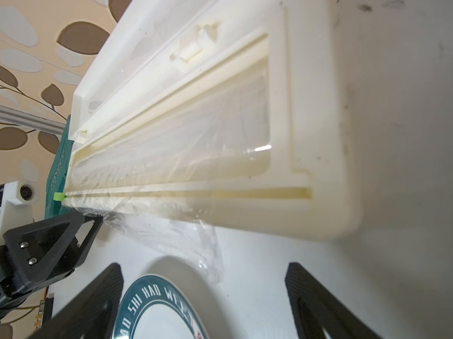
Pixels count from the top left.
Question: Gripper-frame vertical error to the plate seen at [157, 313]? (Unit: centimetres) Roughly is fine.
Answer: 12cm down

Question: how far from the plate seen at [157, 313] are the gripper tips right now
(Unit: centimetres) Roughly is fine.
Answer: approx 14cm

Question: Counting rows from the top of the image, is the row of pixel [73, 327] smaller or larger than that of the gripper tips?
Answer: larger

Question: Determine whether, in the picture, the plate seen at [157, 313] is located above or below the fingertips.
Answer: below

